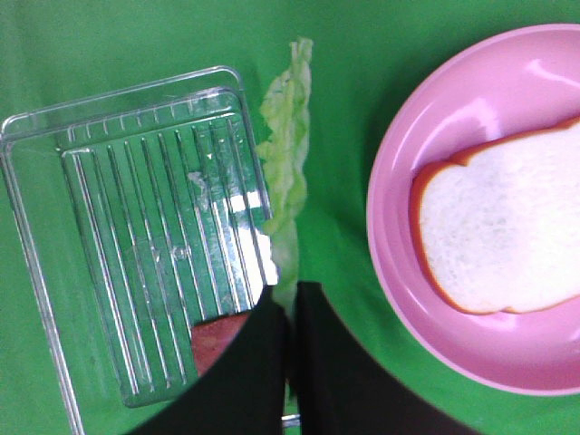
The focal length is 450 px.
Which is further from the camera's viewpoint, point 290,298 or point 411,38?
point 411,38

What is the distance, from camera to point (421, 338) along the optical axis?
0.254 metres

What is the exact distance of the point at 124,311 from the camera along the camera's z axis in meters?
0.292

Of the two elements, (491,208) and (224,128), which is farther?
(224,128)

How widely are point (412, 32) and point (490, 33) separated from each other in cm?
4.7

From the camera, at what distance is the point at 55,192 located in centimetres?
28.7

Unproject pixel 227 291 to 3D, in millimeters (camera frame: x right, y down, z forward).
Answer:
(-40, 61, 290)

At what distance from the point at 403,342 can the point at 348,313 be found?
0.040 metres

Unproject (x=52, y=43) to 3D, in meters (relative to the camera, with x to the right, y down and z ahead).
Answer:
(-0.146, -0.096, 0.279)

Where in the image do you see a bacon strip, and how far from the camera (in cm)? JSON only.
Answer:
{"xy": [217, 339], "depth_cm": 28.8}

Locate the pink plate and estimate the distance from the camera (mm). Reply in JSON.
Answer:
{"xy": [399, 180], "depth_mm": 269}

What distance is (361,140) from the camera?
28.0cm

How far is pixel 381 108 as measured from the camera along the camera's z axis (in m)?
0.278

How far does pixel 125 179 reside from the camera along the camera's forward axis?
0.286 metres

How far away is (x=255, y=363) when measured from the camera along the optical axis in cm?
7.9

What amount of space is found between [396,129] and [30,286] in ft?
0.821

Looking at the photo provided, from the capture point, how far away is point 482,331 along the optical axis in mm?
276

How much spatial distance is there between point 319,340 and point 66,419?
0.941ft

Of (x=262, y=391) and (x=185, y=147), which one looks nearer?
(x=262, y=391)

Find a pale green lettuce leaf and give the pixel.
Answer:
(285, 153)
